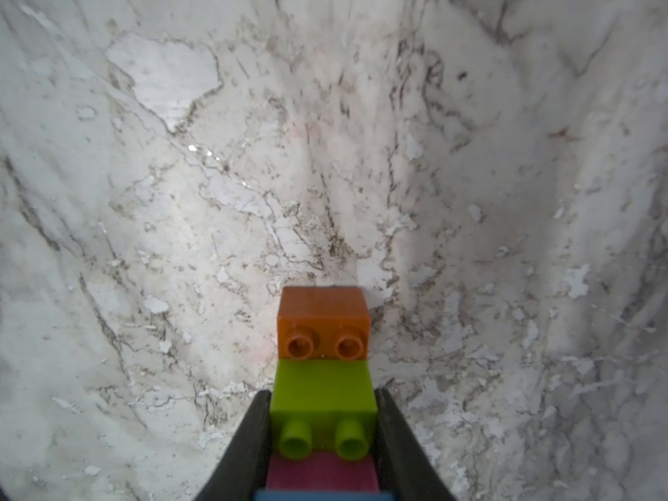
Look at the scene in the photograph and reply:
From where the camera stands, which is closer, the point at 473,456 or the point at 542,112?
the point at 542,112

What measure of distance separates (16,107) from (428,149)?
12.9 centimetres

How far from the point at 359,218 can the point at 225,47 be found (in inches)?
2.54

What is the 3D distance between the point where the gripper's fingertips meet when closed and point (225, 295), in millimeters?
52

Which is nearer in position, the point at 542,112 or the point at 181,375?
the point at 542,112

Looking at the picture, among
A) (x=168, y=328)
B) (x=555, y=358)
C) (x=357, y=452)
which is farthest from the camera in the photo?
(x=555, y=358)

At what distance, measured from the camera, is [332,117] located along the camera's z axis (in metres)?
0.09

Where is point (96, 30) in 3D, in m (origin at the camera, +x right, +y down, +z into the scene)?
(-0.067, -0.058, 0.074)

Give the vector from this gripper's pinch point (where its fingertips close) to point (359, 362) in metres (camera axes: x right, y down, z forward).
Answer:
(0.014, -0.015, 0.000)

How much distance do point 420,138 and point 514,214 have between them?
0.154 feet

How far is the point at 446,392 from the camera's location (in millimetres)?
140

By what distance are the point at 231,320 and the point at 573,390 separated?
17.1cm

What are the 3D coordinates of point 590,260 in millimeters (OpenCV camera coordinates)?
(104, 4, 122)

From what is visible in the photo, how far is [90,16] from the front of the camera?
0.239ft

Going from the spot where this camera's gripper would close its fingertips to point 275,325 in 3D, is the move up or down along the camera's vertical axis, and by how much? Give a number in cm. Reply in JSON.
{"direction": "up", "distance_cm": 2.1}

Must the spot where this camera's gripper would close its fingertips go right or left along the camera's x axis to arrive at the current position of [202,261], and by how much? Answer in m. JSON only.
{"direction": "left", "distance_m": 0.043}

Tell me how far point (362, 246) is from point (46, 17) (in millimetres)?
113

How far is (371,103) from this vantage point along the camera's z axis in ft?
0.29

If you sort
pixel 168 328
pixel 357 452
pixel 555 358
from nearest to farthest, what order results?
1. pixel 357 452
2. pixel 168 328
3. pixel 555 358

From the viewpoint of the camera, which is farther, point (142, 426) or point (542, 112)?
point (142, 426)

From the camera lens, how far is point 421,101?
0.09 m

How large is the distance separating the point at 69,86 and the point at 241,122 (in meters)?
0.05

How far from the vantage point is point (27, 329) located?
10.3 cm

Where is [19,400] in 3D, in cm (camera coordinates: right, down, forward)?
(-13.8, 6.1, 11.4)

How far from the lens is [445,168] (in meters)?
0.10

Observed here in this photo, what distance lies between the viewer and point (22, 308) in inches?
3.93

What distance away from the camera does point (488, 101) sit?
9.4 centimetres
